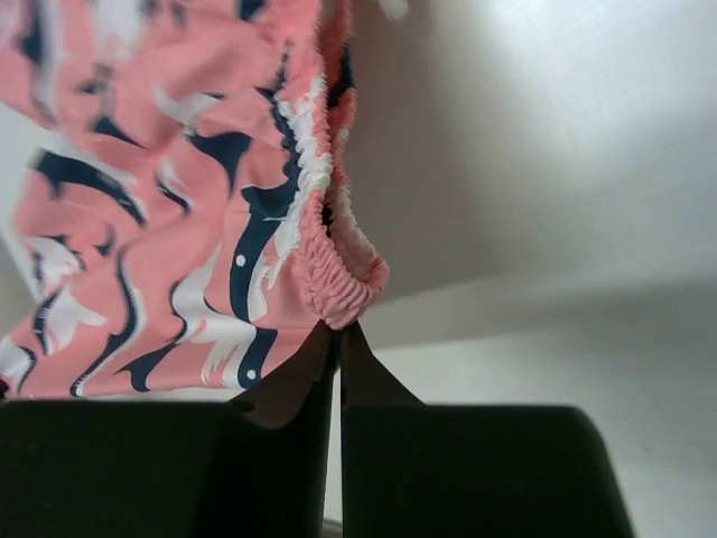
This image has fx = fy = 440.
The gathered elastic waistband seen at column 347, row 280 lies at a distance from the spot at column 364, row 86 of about 126 mm.
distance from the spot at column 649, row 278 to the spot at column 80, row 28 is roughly 342 mm
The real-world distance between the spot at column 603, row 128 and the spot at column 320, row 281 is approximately 119 mm.
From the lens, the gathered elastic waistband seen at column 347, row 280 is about 127 mm away.
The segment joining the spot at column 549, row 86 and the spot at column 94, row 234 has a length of 330 mm.
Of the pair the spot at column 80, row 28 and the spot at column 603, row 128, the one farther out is the spot at column 80, row 28.
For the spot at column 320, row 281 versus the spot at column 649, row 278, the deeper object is the spot at column 649, row 278.
